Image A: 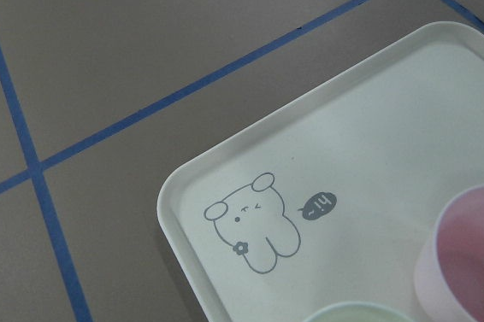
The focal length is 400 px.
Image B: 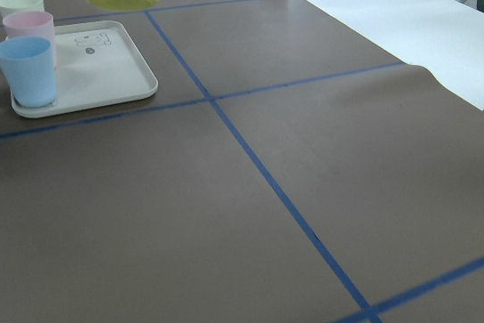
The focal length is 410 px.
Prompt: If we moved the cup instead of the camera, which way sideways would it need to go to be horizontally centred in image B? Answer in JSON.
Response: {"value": "right"}

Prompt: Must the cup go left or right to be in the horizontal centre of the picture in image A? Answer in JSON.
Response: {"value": "left"}

